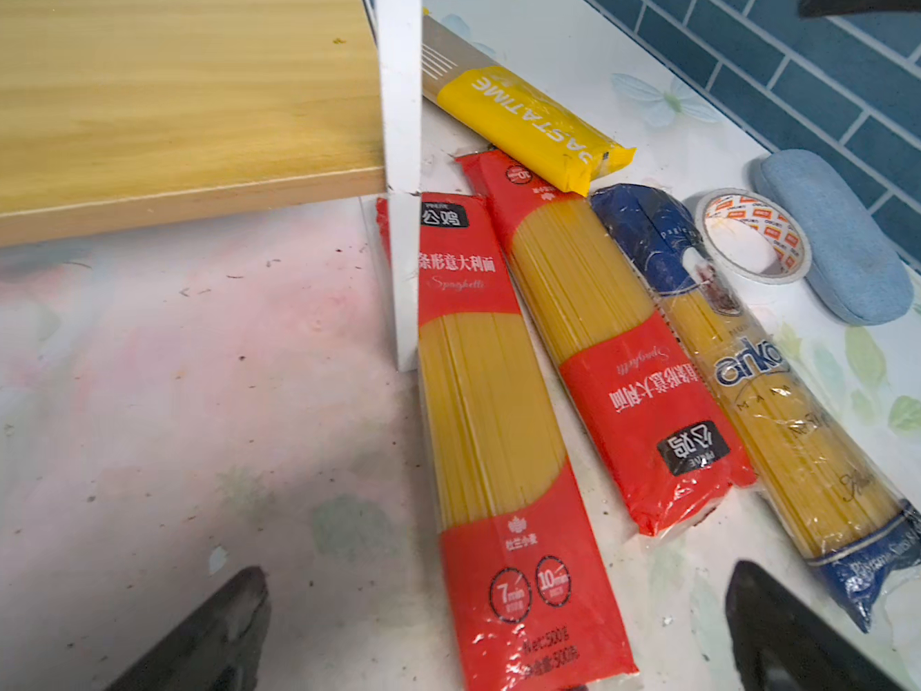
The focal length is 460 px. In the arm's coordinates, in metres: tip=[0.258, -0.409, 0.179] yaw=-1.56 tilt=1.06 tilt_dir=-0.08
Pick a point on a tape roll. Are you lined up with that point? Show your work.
Tape roll: at (730, 209)
Where the gripper would land if lowered vertically: (452, 603)
Offset right in the picture ≈ 0.221 m
Offset up in the picture ≈ 0.265 m
Picture right, in the arm's axes = (cos(yaw), sin(yaw)) = (cos(-1.56), sin(-1.56)) = (0.011, -1.000)
Picture up, in the arm's axes = (-sin(yaw), cos(yaw)) = (1.000, 0.011)
Move = offset right · picture right + offset up · picture up = 0.221 · (0.011, -1.000) + 0.265 · (1.000, 0.011) = (0.267, -0.218) m
Target = tip + move = (0.258, -0.409) + (0.267, -0.218) = (0.525, -0.627) m
Length of the move = √(0.267² + (-0.218)²) = 0.345 m
Lined up (within 0.02 m)? 0.345 ≥ 0.02, so no
